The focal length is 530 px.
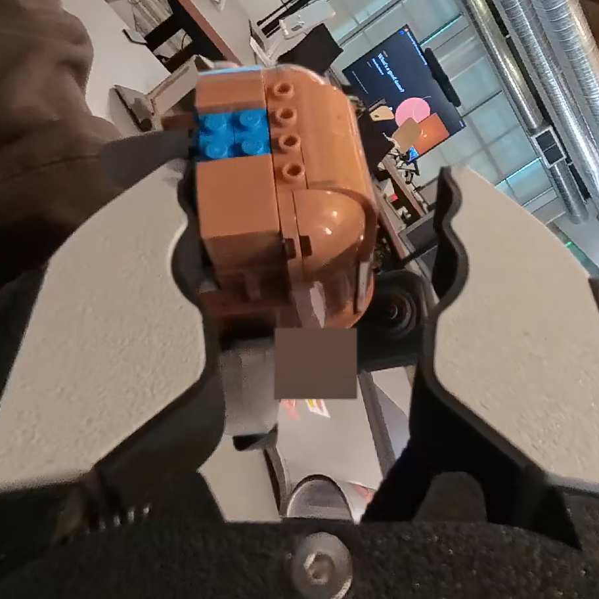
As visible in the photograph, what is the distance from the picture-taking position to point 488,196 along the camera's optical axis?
109 mm

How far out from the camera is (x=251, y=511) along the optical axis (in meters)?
0.365

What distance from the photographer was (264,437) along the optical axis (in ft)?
0.611

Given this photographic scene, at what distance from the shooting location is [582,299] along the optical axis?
0.086 metres

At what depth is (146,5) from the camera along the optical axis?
3138 millimetres

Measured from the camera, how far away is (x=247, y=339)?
0.428ft

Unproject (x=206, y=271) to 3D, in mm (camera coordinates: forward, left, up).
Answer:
(122, 20, 8)

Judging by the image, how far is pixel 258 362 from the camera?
12.8 centimetres

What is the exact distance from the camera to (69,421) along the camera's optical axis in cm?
7.2

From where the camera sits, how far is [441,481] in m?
0.065
